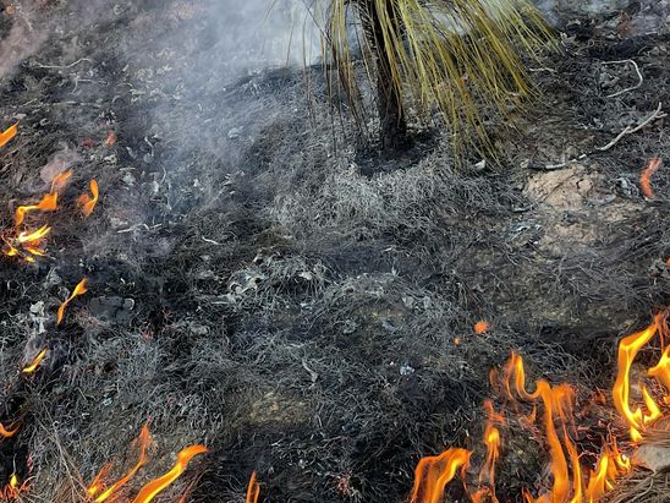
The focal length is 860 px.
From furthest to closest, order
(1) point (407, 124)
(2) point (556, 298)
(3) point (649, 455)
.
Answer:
1. (1) point (407, 124)
2. (2) point (556, 298)
3. (3) point (649, 455)

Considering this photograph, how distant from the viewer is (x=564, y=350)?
104 inches

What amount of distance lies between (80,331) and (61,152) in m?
1.05

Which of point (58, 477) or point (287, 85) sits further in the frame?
point (287, 85)

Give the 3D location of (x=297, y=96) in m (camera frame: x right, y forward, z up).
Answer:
(-0.16, 3.74, 0.68)

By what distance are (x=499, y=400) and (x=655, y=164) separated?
3.65 ft

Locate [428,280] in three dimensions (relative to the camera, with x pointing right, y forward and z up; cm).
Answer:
(30, 293, -9)

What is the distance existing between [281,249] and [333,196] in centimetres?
29

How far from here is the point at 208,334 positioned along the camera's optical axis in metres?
2.86

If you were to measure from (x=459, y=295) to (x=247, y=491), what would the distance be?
3.06 feet

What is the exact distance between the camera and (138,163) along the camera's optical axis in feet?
11.7

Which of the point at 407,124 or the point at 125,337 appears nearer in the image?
the point at 125,337

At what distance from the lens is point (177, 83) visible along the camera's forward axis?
13.2 ft

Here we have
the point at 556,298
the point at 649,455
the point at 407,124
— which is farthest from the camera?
the point at 407,124

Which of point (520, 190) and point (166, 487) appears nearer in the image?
point (166, 487)

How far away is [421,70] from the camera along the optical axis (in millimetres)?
2904

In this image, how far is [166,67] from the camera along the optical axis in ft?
13.5

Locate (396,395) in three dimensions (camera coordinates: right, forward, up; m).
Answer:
(0.17, 2.57, -0.40)

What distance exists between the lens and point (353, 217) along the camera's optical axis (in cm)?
318

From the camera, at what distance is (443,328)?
2.76 metres

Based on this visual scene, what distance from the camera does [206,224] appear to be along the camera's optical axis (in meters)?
3.28

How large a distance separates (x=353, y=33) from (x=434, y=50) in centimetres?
85

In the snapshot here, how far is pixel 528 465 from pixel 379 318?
644 mm
